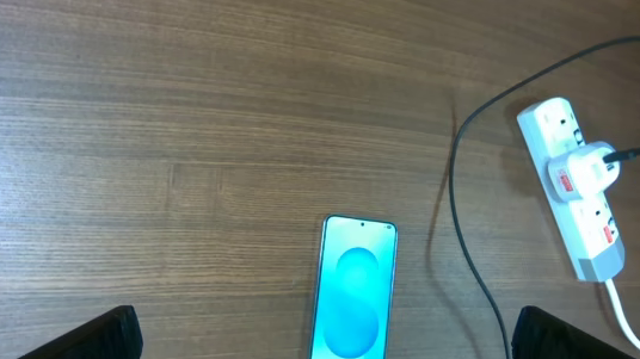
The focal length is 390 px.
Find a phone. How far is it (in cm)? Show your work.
Pixel: (358, 246)
Opposite edges: (315, 300), (389, 308)
Span in the image = sqrt((389 - 315)**2 + (308 - 300)**2) = 74 px
Physical span ~ 6.8 cm
Distance from the camera = focal length * physical span / span in the image = 390 * 6.8 / 74 = 35.8 cm
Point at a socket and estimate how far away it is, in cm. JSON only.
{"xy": [549, 127], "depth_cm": 41.2}
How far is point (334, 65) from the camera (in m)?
0.362
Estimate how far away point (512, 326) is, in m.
0.401
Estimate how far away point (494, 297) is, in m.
0.396
